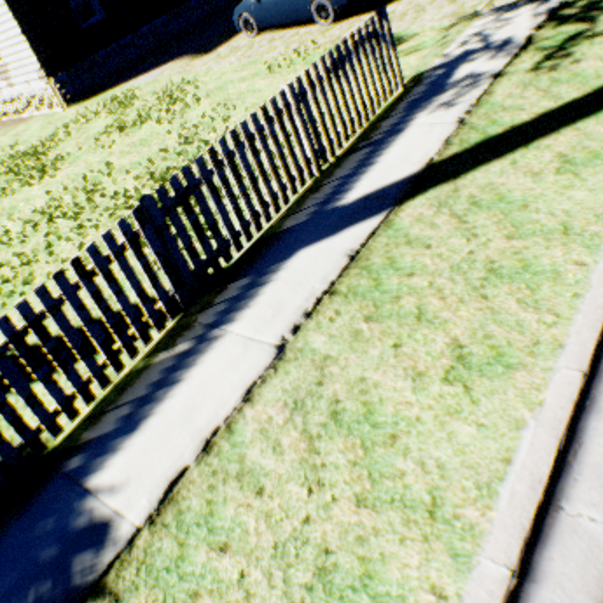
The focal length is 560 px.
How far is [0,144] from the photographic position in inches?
643

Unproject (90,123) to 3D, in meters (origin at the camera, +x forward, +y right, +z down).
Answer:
(14.30, -5.84, -4.93)

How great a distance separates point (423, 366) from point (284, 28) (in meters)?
13.8

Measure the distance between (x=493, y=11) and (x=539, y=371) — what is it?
8382mm

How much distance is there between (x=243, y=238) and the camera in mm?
6664

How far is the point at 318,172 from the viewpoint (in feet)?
23.8

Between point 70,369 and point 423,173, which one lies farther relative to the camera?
point 423,173

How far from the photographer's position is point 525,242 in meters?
4.91

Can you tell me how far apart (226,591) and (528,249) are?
11.2 feet

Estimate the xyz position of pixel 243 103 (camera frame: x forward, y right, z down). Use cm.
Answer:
(1090, -119, -404)

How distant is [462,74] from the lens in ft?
26.6

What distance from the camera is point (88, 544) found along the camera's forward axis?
12.8 ft

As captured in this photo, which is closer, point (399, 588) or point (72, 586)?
point (399, 588)

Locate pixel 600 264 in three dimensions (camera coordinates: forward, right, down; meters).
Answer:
(4.47, 2.17, -0.31)

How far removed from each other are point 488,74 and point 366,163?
245 cm

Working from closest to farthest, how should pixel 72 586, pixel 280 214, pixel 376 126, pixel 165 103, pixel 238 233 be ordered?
pixel 72 586, pixel 238 233, pixel 280 214, pixel 376 126, pixel 165 103

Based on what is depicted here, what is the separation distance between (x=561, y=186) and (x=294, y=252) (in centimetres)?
255

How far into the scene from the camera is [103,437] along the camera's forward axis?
4641mm

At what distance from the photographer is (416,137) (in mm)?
7045

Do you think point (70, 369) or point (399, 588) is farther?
point (70, 369)

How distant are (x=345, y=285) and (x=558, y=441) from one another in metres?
2.19

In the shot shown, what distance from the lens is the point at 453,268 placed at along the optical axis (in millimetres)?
4931

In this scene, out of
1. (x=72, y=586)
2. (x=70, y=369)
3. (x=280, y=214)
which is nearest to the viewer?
(x=72, y=586)
